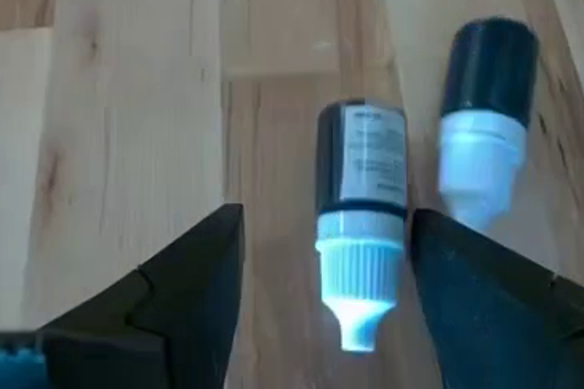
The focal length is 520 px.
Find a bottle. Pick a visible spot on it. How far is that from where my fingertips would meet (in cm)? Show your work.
Where the fingertips would meet: pixel (339, 234), depth ~ 11.0 cm
Bottle: pixel (360, 133), depth ~ 10.2 cm
Forward = object depth - fingertip depth = 10.2 - 11.0 = -0.8 cm
Right of the fingertips ~ 0.3 cm
Down from the fingertips ~ -2.1 cm
Total distance = sqrt(forward**2 + right**2 + down**2) = sqrt((-0.8)**2 + 0.3**2 + (-2.1)**2) = 2.3 cm
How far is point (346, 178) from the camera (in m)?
0.099
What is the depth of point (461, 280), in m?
0.082
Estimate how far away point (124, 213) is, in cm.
11.6
